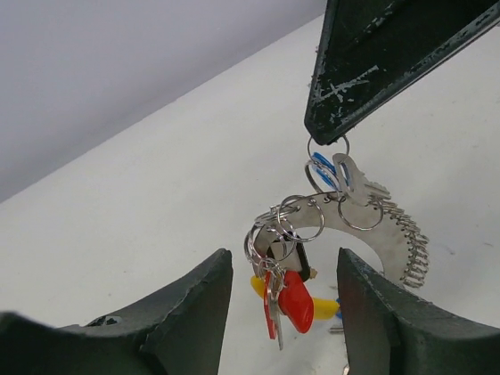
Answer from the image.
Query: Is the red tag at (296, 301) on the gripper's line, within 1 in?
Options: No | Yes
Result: No
